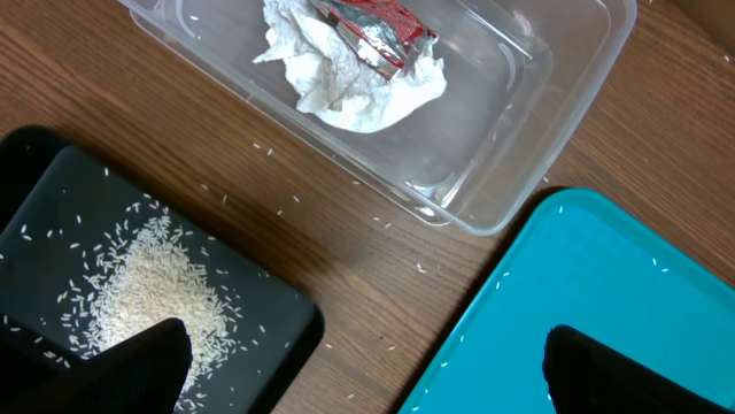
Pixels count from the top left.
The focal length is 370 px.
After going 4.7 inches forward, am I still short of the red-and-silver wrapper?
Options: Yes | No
Yes
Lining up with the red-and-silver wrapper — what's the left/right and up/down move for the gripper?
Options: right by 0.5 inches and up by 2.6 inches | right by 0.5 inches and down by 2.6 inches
right by 0.5 inches and up by 2.6 inches
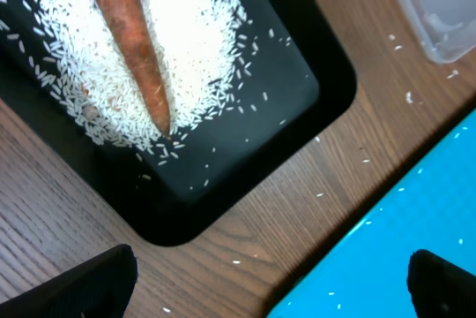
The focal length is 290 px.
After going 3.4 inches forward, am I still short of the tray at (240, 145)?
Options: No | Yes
Yes
